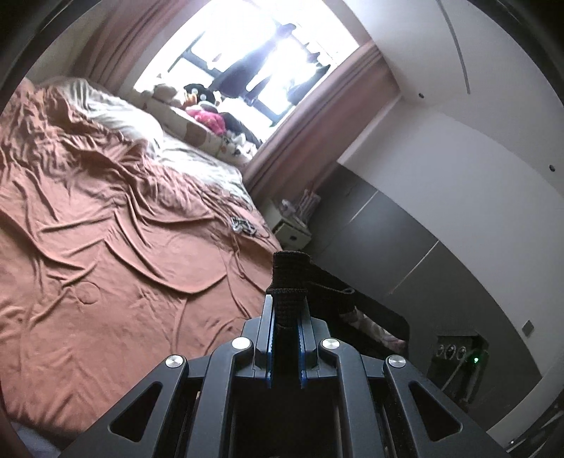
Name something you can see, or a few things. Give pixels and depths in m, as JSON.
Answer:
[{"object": "rumpled rust-brown bedspread", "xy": [116, 254], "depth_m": 0.391}]

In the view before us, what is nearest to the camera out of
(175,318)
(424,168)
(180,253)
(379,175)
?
(175,318)

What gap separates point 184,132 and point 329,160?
4.400 ft

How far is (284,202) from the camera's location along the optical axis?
1.770m

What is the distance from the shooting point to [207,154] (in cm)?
144.5

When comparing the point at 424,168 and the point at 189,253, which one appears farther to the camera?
the point at 424,168

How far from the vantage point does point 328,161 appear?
1.966 m

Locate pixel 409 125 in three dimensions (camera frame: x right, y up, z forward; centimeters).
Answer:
(124.0, 116.8, 162.8)

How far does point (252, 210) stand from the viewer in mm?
1217

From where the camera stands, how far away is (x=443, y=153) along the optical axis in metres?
1.366

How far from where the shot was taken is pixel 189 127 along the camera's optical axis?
134.4 cm

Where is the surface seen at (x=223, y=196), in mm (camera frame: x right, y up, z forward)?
(-309, 250, 1076)

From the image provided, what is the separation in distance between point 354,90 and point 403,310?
1.850m

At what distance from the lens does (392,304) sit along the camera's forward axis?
1.393m

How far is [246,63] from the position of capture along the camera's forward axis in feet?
4.644

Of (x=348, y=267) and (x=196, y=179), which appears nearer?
(x=196, y=179)

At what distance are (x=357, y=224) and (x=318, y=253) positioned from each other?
0.437m

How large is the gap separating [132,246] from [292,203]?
1623 millimetres
